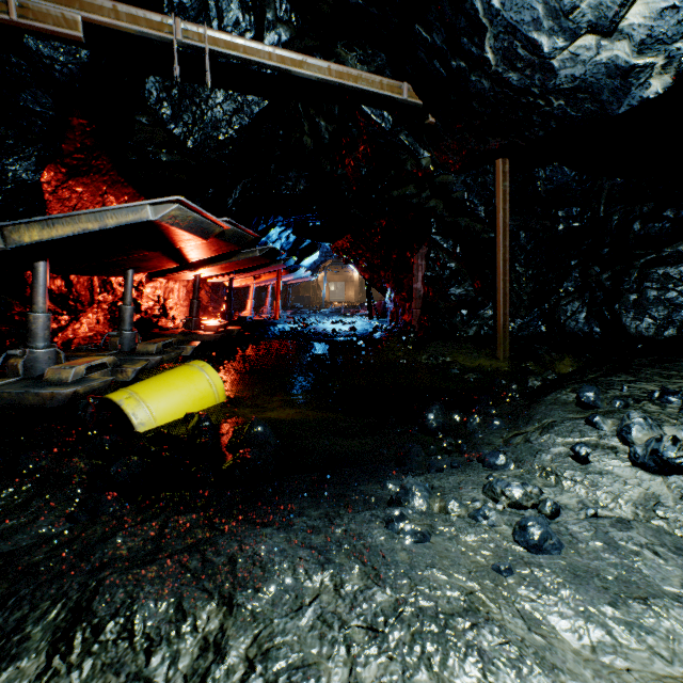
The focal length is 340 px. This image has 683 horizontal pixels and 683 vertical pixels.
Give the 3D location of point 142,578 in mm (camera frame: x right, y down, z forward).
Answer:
(-826, 986, 1418)

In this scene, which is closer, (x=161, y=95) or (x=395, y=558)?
(x=395, y=558)

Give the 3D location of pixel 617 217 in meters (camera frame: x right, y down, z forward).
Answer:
(5.15, -2.32, 6.38)

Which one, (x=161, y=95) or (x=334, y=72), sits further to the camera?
(x=161, y=95)

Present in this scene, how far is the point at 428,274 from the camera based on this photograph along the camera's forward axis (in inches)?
332

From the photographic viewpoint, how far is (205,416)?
354 cm

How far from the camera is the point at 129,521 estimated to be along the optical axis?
2.09 m

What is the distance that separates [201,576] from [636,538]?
6.68 ft

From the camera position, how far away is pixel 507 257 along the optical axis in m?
6.27

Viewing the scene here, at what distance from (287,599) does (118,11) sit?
211 inches

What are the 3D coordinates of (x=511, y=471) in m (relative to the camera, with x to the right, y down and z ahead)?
(1.23, 0.94, 2.47)

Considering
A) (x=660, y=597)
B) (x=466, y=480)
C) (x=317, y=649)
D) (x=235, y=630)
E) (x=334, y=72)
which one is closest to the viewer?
(x=317, y=649)

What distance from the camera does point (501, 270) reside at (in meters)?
6.25

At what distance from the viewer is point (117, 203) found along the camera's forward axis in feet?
23.9

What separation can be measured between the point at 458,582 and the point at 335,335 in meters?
8.83

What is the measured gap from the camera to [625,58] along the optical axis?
2.58 metres

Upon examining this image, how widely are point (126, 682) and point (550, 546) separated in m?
1.71

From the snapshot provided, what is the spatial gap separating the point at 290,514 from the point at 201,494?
810 millimetres

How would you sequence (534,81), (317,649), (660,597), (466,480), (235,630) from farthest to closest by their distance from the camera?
(534,81) → (466,480) → (660,597) → (235,630) → (317,649)

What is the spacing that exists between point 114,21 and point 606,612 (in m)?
5.87

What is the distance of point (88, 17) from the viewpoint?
344cm

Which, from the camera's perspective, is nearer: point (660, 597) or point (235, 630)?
point (235, 630)

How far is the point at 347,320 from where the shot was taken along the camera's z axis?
1433 cm
